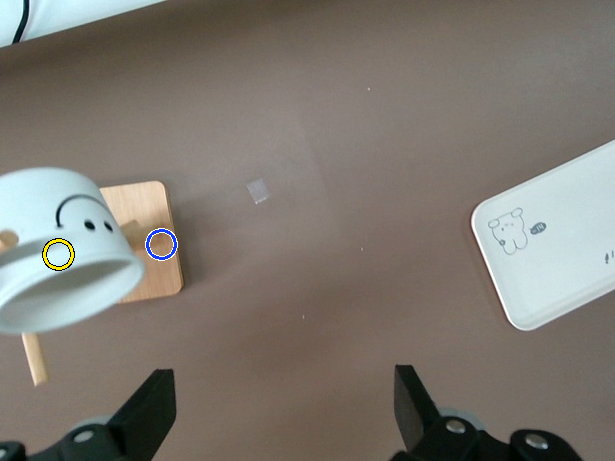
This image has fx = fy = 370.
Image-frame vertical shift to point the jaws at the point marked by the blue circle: Up
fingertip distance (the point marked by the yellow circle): 22 cm
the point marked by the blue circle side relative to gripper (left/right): Left
